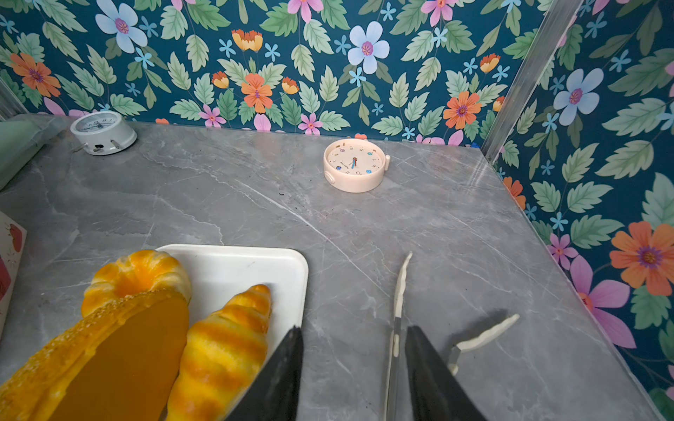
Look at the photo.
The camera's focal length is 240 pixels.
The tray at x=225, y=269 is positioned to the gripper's left.
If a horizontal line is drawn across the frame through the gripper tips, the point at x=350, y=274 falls above it.
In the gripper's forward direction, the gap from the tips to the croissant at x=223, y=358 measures 7.1cm.
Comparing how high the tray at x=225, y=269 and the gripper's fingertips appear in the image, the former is higher.
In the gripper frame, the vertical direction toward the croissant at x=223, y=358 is down.
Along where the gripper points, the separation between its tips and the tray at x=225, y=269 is 18.9cm.
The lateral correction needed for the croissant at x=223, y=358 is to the left.
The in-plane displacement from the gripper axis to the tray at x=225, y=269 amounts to 16.9cm to the left and 13.2cm down.
